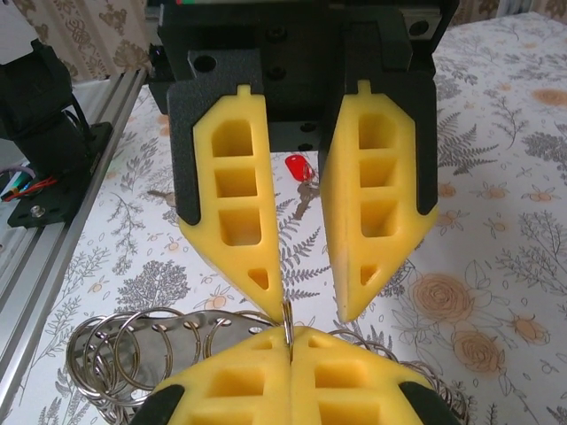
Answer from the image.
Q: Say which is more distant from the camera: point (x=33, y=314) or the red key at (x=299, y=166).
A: red key at (x=299, y=166)
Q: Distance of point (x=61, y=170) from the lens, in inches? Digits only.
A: 16.0
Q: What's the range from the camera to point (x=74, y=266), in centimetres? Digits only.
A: 32.0
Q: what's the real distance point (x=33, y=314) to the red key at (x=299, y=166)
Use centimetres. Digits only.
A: 27.7
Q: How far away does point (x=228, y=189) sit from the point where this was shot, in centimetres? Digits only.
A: 9.9
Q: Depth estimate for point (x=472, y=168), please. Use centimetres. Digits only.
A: 33.9
